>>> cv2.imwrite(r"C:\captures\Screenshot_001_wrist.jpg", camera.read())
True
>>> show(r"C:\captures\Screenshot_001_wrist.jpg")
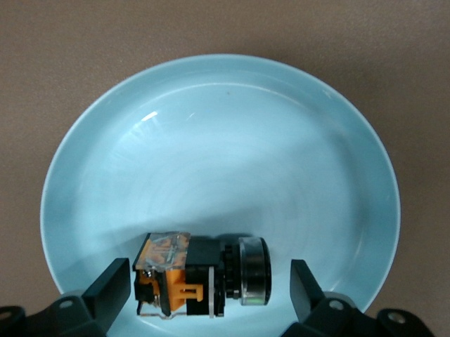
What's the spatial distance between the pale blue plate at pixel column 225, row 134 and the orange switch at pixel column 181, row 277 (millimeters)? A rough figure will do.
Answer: roughly 74 millimetres
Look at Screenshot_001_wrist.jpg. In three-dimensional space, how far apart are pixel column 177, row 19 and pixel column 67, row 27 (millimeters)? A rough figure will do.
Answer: 53 millimetres or so.
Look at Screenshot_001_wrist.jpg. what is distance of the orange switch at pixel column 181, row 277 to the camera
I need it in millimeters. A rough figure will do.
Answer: The orange switch at pixel column 181, row 277 sits about 130 millimetres away.
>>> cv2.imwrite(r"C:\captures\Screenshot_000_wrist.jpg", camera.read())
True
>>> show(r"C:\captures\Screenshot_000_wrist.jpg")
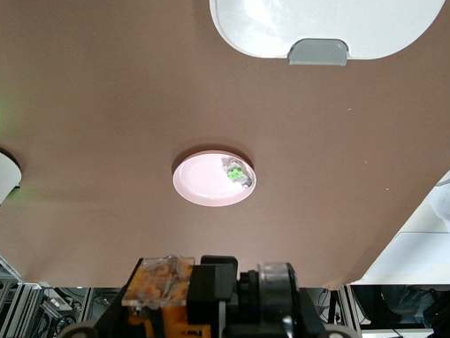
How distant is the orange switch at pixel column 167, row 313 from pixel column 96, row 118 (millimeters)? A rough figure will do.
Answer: Around 586 millimetres, point to point.
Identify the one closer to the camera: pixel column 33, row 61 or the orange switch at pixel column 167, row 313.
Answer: The orange switch at pixel column 167, row 313 is nearer.
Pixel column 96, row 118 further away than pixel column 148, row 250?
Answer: Nope.
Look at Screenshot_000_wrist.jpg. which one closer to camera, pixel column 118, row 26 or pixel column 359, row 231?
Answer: pixel column 118, row 26
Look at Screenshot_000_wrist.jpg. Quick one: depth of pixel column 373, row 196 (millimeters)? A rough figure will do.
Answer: Approximately 840 millimetres.
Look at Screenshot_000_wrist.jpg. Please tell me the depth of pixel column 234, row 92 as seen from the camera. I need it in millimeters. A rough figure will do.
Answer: That's 602 millimetres.
